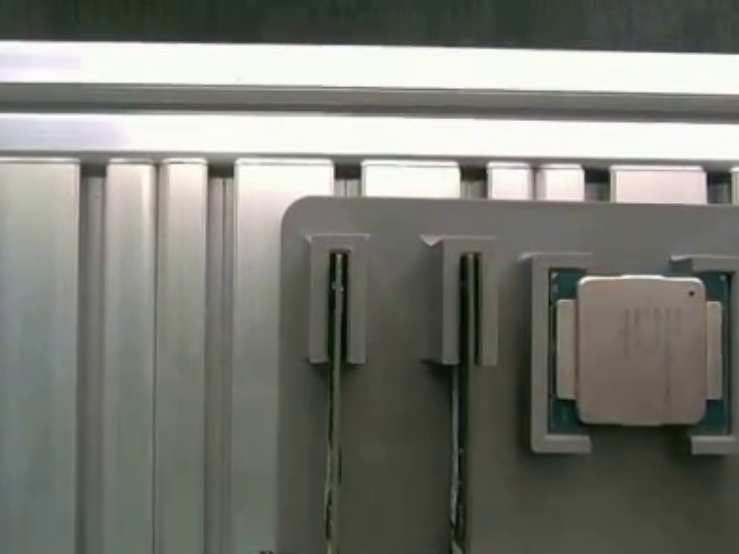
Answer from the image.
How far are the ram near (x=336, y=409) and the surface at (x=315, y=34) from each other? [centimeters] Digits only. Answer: 97.2
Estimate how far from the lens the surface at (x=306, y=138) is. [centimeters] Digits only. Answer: 23.6
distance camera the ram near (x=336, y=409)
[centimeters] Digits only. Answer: 20.3
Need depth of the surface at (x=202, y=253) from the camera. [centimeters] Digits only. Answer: 23.0
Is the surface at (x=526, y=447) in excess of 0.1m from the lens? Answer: yes
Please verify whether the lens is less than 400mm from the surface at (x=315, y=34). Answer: no
